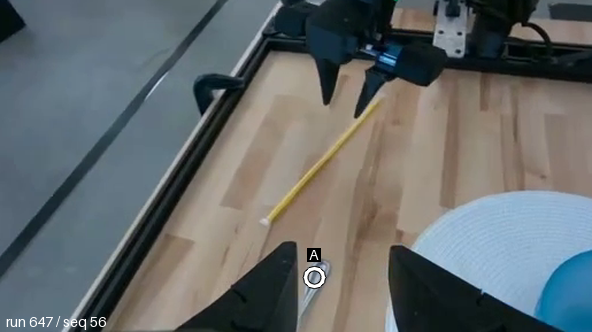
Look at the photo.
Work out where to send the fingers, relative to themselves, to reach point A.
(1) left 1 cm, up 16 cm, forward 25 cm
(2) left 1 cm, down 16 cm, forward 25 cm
2

